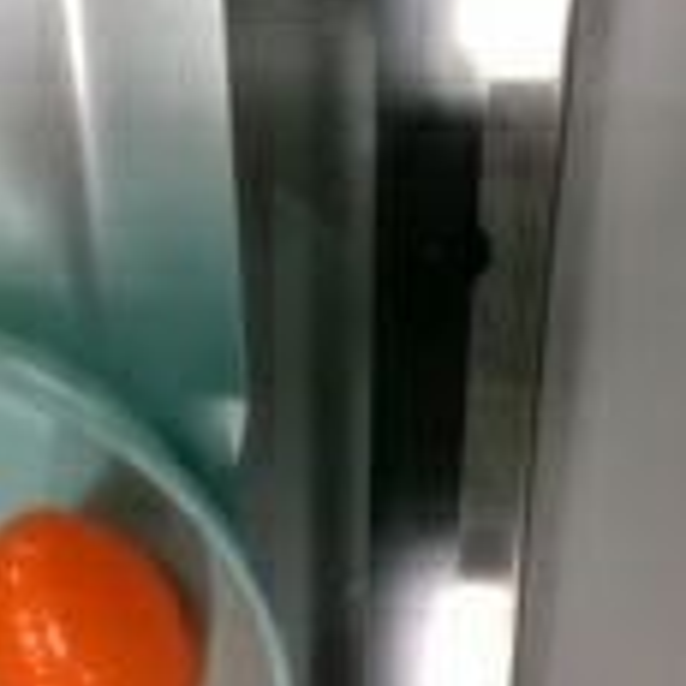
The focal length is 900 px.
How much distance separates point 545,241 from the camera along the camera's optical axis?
0.475ft

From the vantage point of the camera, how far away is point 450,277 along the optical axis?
150 millimetres

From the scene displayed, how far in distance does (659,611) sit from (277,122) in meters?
0.15

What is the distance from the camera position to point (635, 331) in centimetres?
19.9

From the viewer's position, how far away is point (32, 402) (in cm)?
15.9

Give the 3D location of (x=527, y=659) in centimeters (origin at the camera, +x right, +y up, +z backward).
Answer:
(4.7, -8.1, -22.8)

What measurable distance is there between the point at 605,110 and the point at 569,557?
10.5 centimetres

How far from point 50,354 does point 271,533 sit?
0.05 m

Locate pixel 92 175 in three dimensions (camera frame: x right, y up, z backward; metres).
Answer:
(-0.042, 0.028, -0.154)

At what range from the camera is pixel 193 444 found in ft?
0.54

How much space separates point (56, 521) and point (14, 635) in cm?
1.8

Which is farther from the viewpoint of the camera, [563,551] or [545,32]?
[563,551]

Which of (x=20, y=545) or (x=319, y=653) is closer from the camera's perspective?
(x=20, y=545)

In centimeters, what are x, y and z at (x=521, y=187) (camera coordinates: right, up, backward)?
(2.8, 2.4, -14.2)

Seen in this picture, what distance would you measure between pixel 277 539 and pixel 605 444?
0.270 ft

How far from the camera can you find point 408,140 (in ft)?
0.48

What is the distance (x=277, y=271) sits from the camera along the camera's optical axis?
0.523ft

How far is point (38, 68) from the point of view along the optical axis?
15.0 centimetres

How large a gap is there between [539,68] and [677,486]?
0.12m

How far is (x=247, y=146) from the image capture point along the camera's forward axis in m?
0.15

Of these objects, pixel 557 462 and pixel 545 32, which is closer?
pixel 545 32
